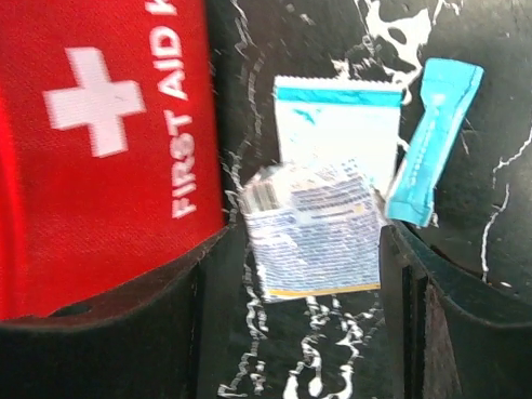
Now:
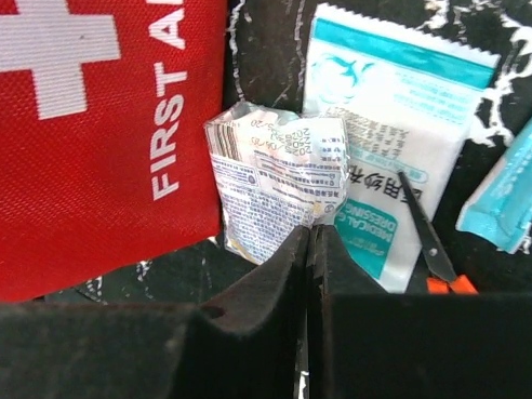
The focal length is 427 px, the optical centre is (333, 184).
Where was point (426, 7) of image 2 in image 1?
[335, 67]
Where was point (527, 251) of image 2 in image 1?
[436, 224]
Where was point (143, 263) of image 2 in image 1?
hidden
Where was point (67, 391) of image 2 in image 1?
on the gripper
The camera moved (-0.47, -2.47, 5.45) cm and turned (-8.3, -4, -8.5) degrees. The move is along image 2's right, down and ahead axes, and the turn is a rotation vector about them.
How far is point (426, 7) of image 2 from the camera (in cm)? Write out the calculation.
Same point in image 1: (335, 67)
Lens distortion: small
With the camera's turn undone = (335, 67) rotated by (8.3, 4, 8.5) degrees = (389, 1)
Disparity in x = 389 - 426 = -37 px
Pixels from centre = 389 - 333 = 56 px
Depth = (focal length * move right - pixels from centre * move ahead) / disparity = (427 * (-0.47) - 56 * 5.45) / (-37) = (-200.69 - 305.2) / (-37) = -505.89 / (-37) = 13.7 cm
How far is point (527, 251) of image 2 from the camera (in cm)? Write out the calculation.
Same point in image 1: (436, 224)
Lens distortion: small
With the camera's turn undone = (436, 224) rotated by (8.3, 4, 8.5) degrees = (465, 180)
Disparity in y = 180 - 251 = -71 px
Pixels from centre = 180 - 184 = -4 px
Depth = (focal length * move down - pixels from centre * move ahead) / disparity = (427 * (-2.47) - (-4) * 5.45) / (-71) = (-1054.69 - (-21.8)) / (-71) = -1032.89 / (-71) = 14.5 cm
